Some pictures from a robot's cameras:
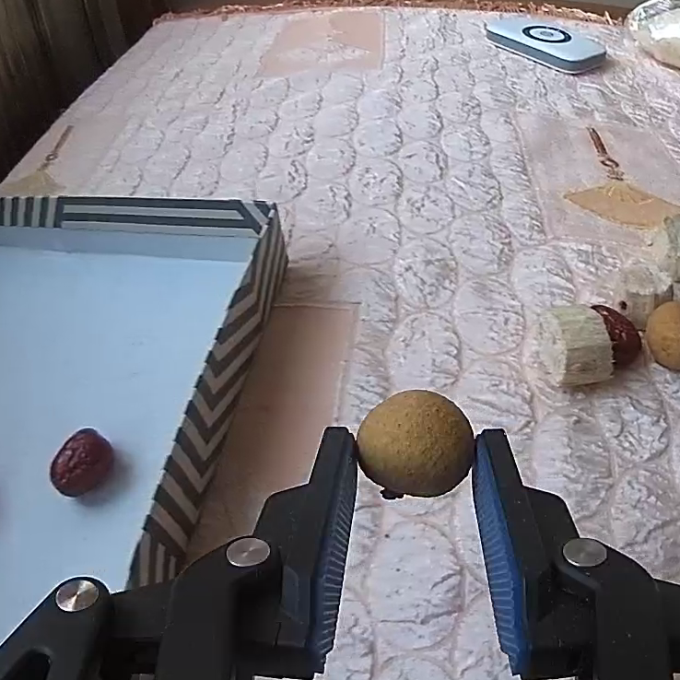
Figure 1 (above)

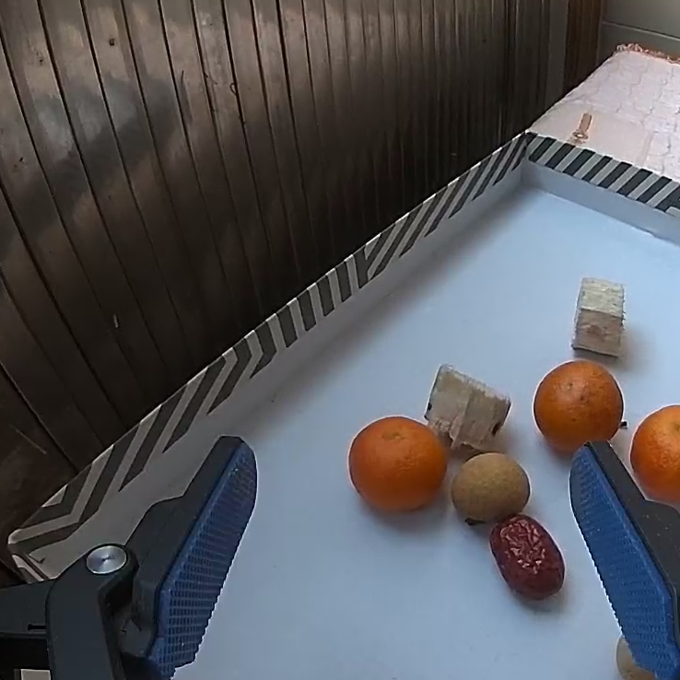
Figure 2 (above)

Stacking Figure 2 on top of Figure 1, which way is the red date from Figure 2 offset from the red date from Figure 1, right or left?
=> Right.
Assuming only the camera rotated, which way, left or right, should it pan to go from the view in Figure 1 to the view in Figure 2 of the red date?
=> Left.
